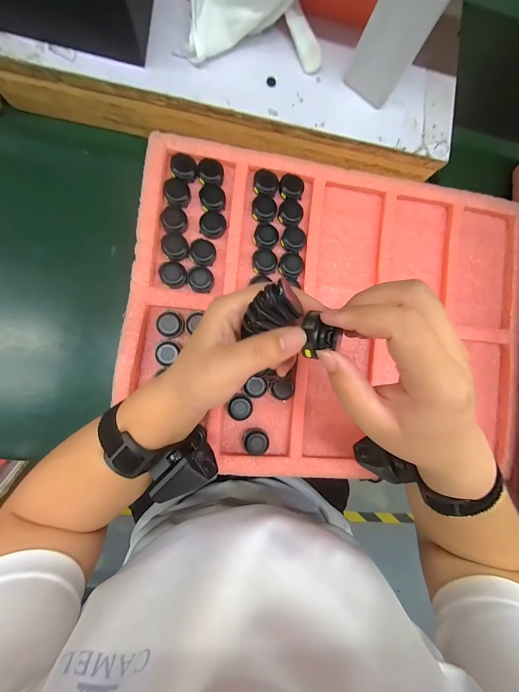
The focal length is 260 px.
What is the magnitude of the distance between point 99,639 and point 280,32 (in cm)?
53.5

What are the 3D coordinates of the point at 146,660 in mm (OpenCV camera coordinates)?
(-69, 192, 159)

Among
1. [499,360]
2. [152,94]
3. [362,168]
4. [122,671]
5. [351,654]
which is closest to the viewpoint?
[122,671]

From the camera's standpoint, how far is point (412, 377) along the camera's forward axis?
0.131 metres

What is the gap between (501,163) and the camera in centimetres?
39.5

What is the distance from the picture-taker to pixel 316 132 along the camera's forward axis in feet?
0.924

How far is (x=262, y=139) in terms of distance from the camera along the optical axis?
11.66 inches

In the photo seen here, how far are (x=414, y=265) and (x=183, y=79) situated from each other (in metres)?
0.333

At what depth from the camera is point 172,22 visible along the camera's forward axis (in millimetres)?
259

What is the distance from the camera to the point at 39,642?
0.174m

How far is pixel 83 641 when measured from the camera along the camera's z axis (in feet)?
0.533

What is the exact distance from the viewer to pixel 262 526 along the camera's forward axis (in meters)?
0.263

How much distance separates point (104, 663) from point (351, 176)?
1.592ft

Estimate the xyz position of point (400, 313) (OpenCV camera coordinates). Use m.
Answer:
(0.069, -0.016, 0.128)

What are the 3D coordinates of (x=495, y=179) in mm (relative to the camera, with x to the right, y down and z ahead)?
(369, -261, 407)

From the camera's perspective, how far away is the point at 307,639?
0.604 ft

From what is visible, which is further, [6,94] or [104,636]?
[6,94]

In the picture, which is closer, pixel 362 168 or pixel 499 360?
pixel 362 168

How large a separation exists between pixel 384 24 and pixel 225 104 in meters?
0.155

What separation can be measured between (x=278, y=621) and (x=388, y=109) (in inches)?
19.54

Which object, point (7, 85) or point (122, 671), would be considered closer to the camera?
point (122, 671)

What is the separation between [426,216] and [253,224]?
0.234m

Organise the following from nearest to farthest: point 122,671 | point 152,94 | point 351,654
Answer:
1. point 122,671
2. point 351,654
3. point 152,94
